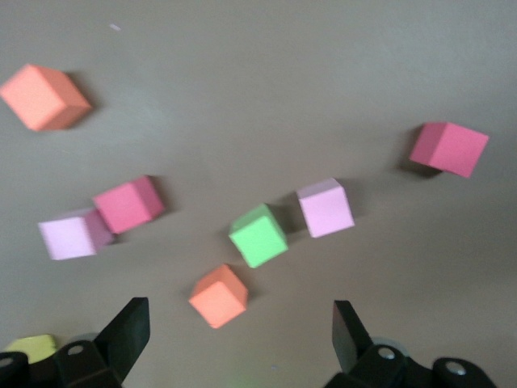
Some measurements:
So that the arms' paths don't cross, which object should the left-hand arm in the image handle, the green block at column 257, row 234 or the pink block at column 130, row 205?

The pink block.

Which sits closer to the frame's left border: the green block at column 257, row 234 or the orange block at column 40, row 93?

The orange block.

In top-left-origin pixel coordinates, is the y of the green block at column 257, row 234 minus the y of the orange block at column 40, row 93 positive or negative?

Positive.

